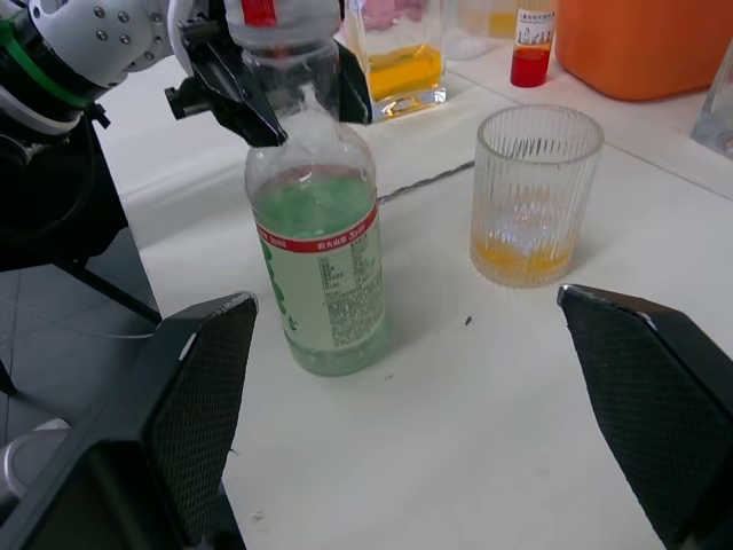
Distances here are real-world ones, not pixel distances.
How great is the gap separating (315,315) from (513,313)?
5.11 inches

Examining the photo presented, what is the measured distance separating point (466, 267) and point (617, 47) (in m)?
0.280

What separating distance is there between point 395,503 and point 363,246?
120 millimetres

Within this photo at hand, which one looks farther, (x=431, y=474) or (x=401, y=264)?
(x=401, y=264)

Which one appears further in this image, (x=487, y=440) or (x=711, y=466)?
(x=487, y=440)

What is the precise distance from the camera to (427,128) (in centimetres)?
44.8

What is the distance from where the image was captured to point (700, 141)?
383mm

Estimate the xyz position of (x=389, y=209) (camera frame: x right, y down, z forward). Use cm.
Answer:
(1.6, -4.7, 36.1)

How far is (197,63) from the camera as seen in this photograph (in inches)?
7.05

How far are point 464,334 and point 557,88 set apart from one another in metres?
0.345

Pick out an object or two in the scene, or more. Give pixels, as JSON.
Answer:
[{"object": "glass", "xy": [535, 195]}]

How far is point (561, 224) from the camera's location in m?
0.257

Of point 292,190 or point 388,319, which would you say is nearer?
point 292,190

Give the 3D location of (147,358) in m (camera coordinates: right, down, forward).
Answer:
(-0.034, 0.014, 0.068)

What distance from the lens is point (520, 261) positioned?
28.0 centimetres

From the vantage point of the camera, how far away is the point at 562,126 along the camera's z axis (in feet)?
0.897

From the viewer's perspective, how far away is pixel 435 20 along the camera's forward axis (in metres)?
0.422

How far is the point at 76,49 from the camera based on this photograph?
24.4 centimetres
